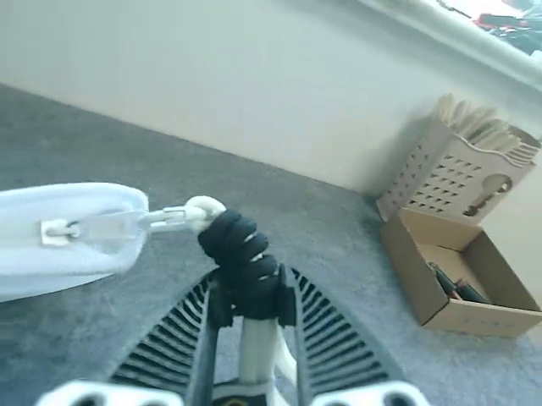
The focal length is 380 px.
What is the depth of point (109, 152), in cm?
44.1
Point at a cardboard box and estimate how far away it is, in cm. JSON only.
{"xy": [422, 228], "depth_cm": 59.7}
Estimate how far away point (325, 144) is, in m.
0.588
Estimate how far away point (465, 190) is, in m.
0.590
